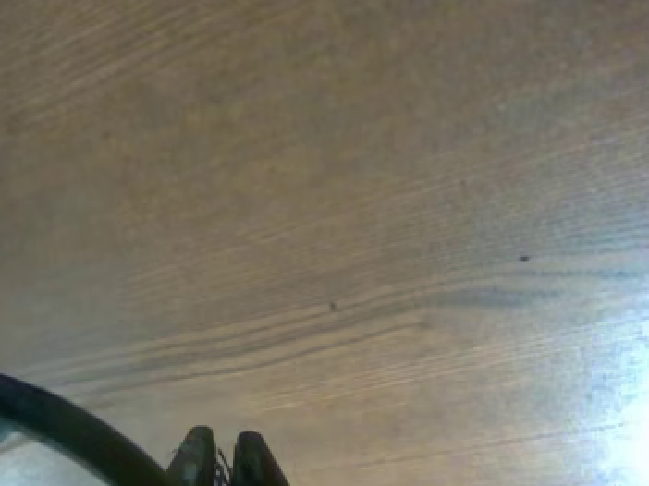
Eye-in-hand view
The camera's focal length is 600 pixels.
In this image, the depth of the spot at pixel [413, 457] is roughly 34 cm.
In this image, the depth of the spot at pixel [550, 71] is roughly 28 cm.
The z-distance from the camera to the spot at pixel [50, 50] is 30 cm.
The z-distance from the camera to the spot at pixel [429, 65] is 28 cm.
